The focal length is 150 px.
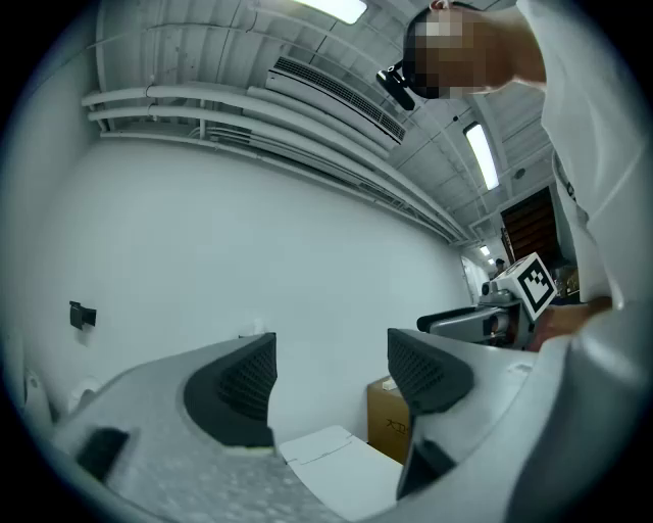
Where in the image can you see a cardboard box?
(387, 418)

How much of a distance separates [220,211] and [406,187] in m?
1.895

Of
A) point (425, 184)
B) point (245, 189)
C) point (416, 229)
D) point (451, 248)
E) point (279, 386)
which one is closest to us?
point (279, 386)

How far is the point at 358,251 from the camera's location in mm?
1497

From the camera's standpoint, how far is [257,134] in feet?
3.487

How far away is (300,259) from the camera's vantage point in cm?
114.7

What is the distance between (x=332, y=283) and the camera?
1220 mm

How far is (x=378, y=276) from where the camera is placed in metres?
1.527

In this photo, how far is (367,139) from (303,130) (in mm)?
598

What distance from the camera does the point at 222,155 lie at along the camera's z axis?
107.4cm

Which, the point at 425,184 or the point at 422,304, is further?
the point at 425,184

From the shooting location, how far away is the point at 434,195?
224.6 centimetres

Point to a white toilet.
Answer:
(337, 465)

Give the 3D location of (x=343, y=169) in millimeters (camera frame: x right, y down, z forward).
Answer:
(160, -986, 1504)

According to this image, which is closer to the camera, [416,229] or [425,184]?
[425,184]

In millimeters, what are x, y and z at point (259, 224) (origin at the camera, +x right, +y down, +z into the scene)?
(-509, -273, 1070)

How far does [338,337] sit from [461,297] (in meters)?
3.338

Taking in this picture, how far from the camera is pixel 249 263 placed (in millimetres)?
947

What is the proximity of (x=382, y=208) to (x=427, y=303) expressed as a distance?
1467 millimetres
